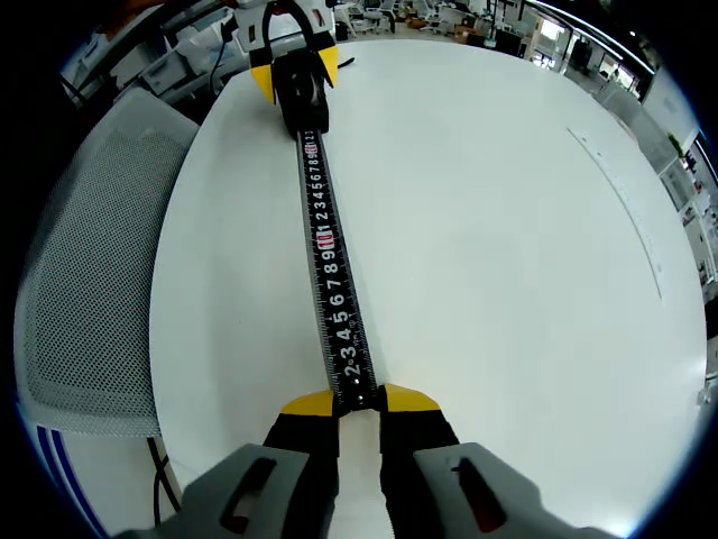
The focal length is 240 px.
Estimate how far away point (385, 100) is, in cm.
22.7
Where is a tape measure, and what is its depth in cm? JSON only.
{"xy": [344, 348], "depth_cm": 12.1}
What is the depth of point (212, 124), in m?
0.256
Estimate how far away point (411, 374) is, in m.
0.129
